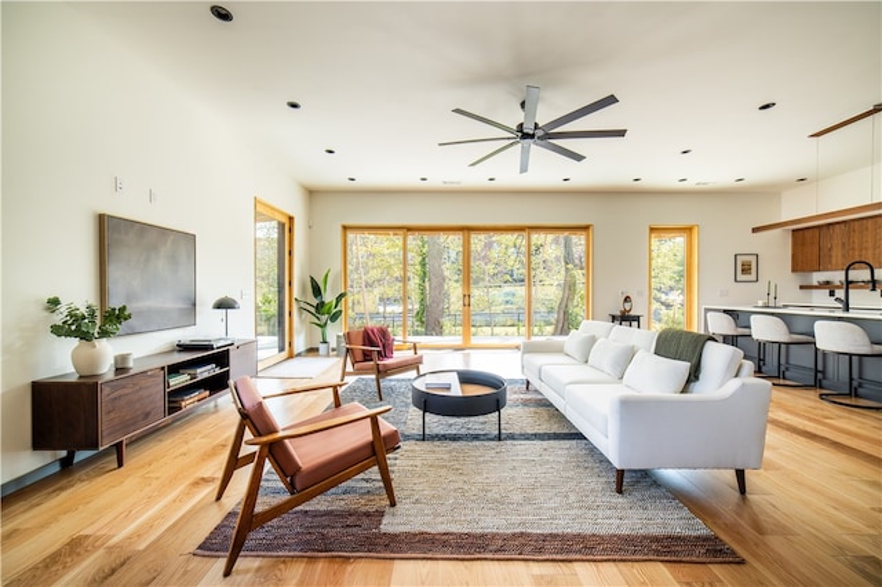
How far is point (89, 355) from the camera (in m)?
2.221
